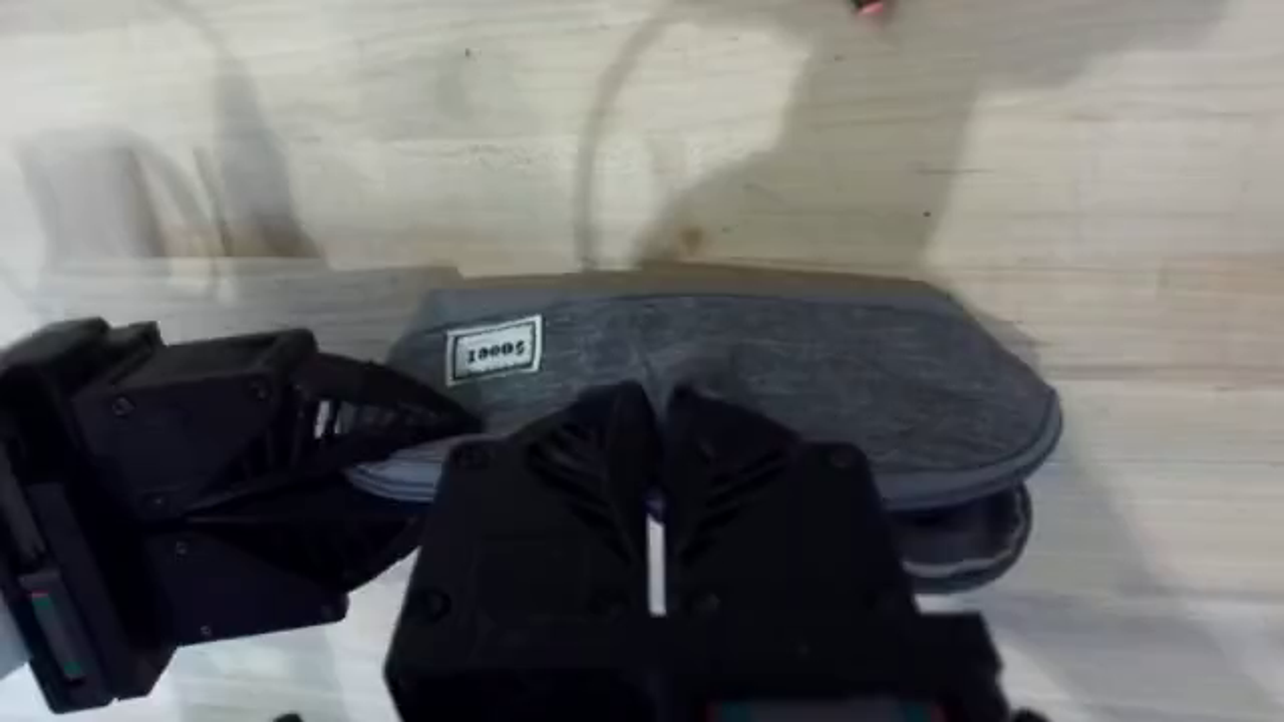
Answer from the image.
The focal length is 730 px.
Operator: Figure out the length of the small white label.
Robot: 35 mm
